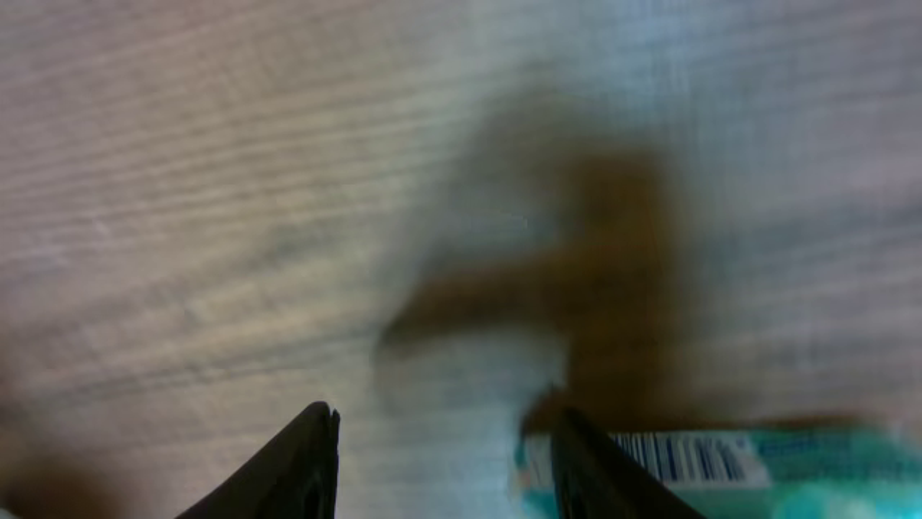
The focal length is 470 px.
Prompt: which direction should the robot hand go, and how much, to face the teal packet @ 811,473 straight on
1. 73 mm to the right, 8 mm down 2. 73 mm to the left, 8 mm down
Response: 1. 73 mm to the right, 8 mm down

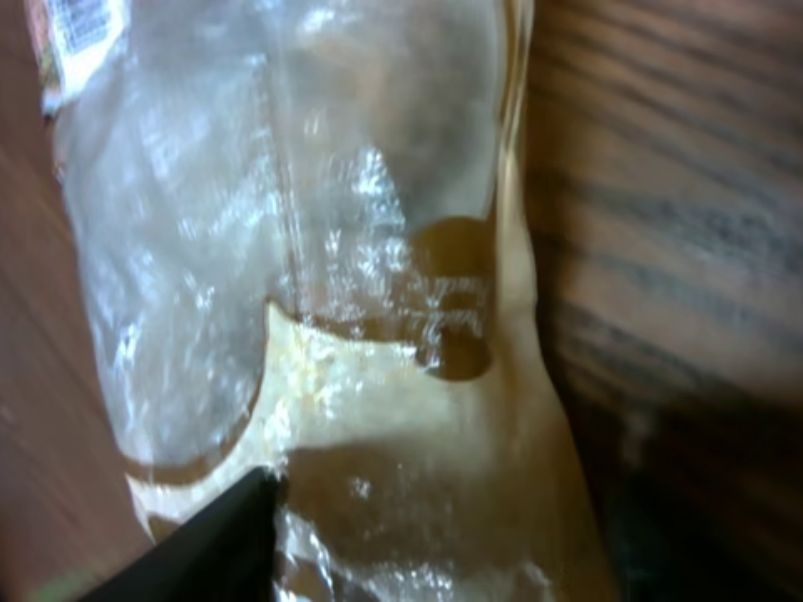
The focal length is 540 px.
Prompt: which direction should the robot hand go, and how much, to face the packet @ 286,131 straight on
1. 28 mm to the left, 59 mm down 2. 28 mm to the left, 59 mm up 3. 28 mm to the right, 59 mm up 4. 28 mm to the right, 59 mm down
Response: 2. 28 mm to the left, 59 mm up

